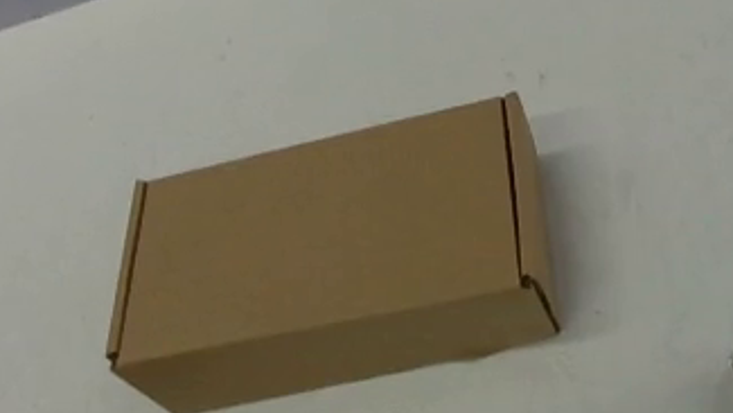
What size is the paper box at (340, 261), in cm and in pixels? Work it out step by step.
Physical size ≈ 17.6 cm
Endpoints: (113, 315), (542, 214)
Size in the image = √((542 − 113)² + (315 − 214)²) = 441 px
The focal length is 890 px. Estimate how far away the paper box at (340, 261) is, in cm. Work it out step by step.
Depth = focal length × physical size ÷ size in the image = 890 × 17.6 ÷ 441 = 35.5 cm
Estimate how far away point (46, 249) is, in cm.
45.4
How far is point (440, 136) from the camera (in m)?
0.352
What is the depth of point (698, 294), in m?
0.341
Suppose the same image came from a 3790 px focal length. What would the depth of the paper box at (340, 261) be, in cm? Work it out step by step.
Depth = focal length × physical size ÷ size in the image = 3790 × 17.6 ÷ 441 = 151.3 cm
